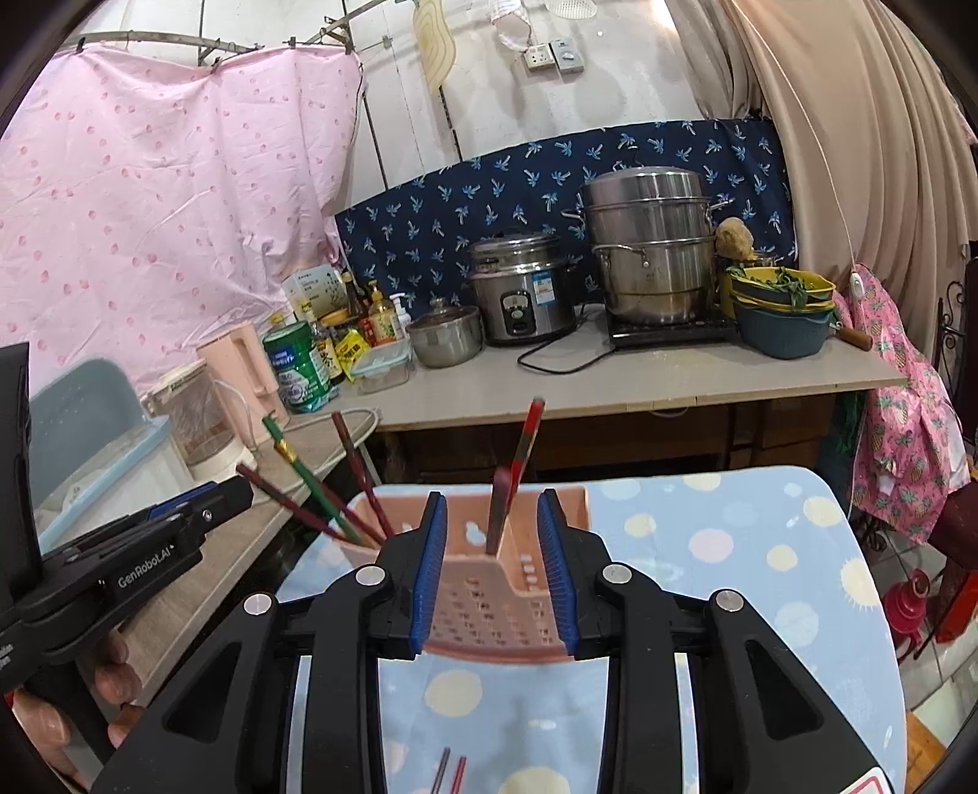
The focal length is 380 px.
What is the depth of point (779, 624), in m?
0.213
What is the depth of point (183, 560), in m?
0.093
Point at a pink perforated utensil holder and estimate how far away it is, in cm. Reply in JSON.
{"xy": [494, 613], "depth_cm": 24.3}
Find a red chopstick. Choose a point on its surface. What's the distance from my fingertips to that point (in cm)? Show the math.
Where the fingertips would meet: pixel (494, 514), depth ≈ 12.9 cm
Red chopstick: pixel (535, 415), depth ≈ 23.6 cm
Forward = object depth − fingertip depth = 23.6 − 12.9 = 10.7 cm
Right of the fingertips ≈ 2.6 cm
Down from the fingertips ≈ -3.3 cm
Straight-line distance = √(forward² + right² + down²) = √(10.7² + 2.6² + (-3.3)²) = 11.5 cm
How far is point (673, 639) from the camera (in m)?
0.060
